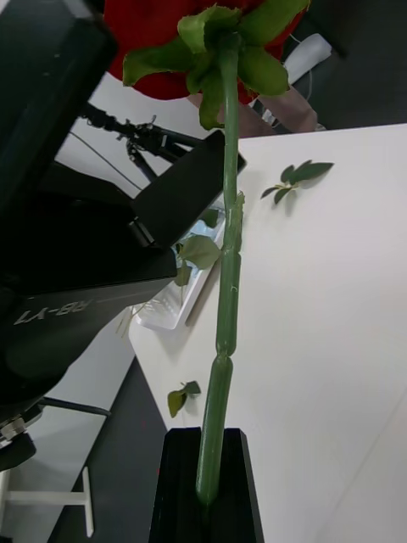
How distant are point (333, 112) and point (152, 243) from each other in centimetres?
199.3

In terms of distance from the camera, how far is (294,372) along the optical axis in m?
0.520

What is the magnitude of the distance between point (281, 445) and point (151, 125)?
1112mm

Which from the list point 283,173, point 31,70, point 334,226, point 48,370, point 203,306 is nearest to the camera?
point 31,70

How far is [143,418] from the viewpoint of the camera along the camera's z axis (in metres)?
2.442

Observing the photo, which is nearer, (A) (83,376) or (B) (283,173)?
(B) (283,173)

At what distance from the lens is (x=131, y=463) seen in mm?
2382

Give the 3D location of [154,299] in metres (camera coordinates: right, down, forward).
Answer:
(-0.134, 0.079, 1.005)

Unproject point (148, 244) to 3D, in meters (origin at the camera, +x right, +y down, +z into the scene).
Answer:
(-0.024, -0.013, 0.159)

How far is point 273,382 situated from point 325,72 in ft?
6.824

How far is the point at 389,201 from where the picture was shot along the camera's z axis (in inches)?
18.84

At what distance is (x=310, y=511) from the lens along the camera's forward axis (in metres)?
0.424

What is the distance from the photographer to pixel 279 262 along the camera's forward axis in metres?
0.637

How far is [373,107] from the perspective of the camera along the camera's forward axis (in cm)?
155.4

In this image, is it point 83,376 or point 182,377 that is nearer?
point 182,377

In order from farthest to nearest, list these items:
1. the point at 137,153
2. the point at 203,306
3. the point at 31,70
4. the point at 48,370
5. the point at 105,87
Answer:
the point at 105,87, the point at 137,153, the point at 203,306, the point at 48,370, the point at 31,70

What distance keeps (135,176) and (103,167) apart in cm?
23.7

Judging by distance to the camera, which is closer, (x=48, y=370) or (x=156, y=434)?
(x=48, y=370)

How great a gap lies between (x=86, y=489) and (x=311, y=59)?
147.44 inches

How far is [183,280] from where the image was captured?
911mm

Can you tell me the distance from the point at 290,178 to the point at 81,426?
3000mm

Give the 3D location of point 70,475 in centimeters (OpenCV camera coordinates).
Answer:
(-119.5, 188.9, 306.9)

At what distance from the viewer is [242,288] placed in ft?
2.324
